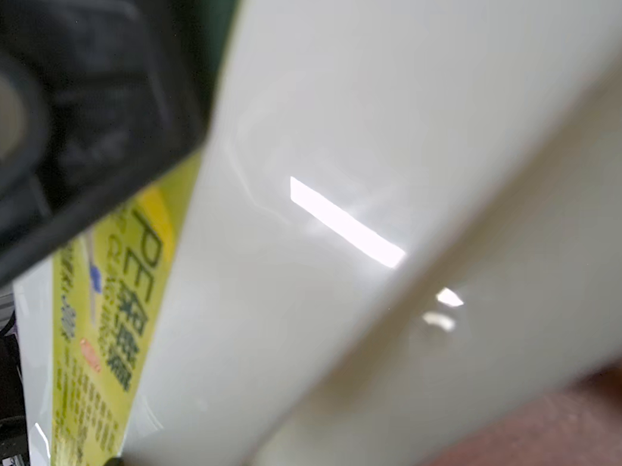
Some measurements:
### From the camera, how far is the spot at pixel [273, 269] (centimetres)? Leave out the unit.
5.1

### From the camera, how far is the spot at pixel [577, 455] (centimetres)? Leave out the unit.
10.4

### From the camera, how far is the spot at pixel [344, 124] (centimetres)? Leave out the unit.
4.5

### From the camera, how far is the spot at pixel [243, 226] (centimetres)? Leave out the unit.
5.0

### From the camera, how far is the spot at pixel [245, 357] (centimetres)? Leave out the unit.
5.9

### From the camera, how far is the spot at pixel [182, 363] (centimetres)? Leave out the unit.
6.5

